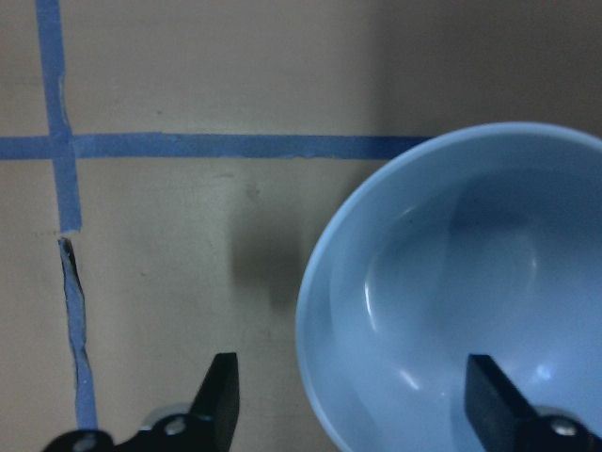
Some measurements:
How far into the scene is the spot at pixel (232, 108), counting from the camera? Answer: 18.7 centimetres
Compute the depth of the spot at pixel (227, 230) in camera coordinates. Answer: 20.0 centimetres
What is the depth value of the spot at pixel (254, 398)? Answer: 22.0 centimetres
How much distance separates the camera from the spot at pixel (51, 321)? Answer: 21.2 centimetres
Quick one: depth of the spot at pixel (485, 229)? Answer: 18.3 centimetres
